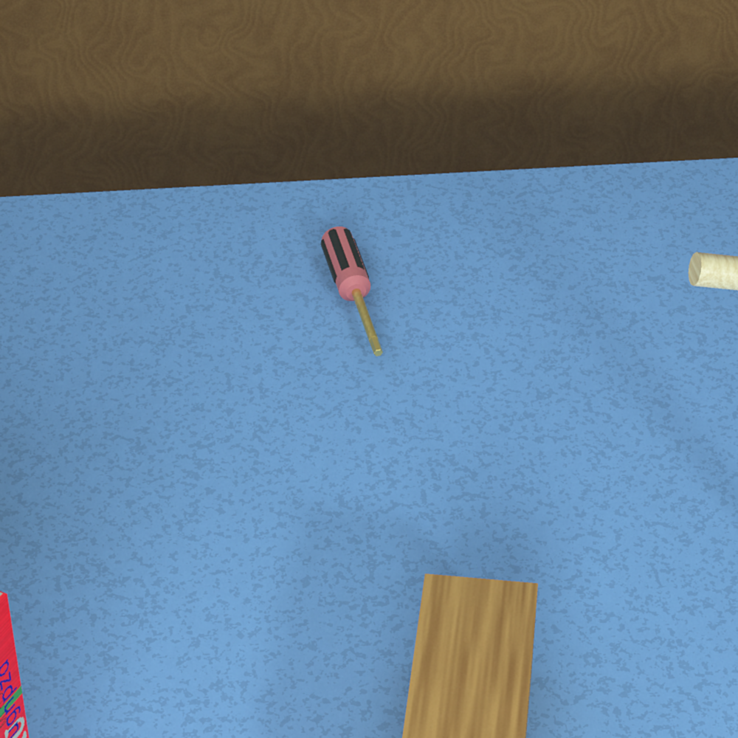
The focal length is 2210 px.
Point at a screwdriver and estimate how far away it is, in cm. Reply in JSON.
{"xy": [350, 275], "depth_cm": 106.6}
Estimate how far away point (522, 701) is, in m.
0.82
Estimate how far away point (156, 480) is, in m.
0.98
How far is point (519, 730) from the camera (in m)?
0.81
